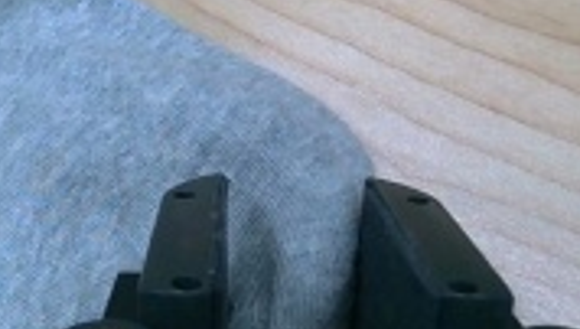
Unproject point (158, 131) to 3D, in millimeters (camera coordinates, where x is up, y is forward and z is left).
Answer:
(5, 108, 21)

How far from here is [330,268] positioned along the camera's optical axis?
91mm

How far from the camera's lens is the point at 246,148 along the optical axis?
0.10 m

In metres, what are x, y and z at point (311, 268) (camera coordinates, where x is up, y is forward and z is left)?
(-0.014, 0.090, -0.003)

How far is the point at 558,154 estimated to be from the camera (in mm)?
125

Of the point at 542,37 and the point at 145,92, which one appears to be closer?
the point at 145,92

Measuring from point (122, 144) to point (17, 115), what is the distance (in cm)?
2.2

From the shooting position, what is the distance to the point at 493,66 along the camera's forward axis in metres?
0.14

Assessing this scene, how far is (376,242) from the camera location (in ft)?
0.29

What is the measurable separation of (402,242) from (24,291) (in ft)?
0.18

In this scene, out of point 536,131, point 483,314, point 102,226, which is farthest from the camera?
point 536,131

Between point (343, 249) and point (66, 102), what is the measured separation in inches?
2.12

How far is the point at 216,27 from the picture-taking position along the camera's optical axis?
5.60 inches

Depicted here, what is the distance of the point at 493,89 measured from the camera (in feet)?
0.43

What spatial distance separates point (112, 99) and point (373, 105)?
4.7cm

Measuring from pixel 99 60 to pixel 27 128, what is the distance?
1.8 cm

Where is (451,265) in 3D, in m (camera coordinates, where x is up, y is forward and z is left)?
(-0.011, 0.075, -0.017)

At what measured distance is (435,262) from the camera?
2.99 inches

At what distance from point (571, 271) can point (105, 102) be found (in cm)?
8.0

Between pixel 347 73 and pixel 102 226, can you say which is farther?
pixel 347 73

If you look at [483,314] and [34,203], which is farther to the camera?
[34,203]

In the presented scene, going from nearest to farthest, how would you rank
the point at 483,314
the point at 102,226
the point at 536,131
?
the point at 483,314 → the point at 102,226 → the point at 536,131

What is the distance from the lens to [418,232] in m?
0.08
